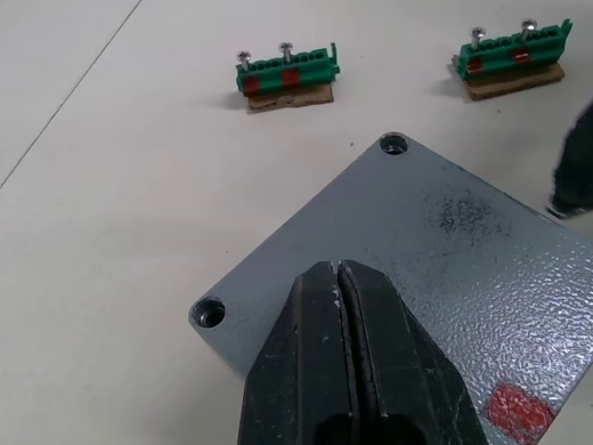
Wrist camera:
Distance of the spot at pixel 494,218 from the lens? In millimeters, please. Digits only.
112
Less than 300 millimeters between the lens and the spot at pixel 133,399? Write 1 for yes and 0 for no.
1
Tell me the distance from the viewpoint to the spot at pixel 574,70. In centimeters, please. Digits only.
21.6
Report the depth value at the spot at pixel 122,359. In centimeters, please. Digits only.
15.7
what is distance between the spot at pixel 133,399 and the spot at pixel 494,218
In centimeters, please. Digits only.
12.6
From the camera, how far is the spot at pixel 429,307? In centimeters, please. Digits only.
10.1
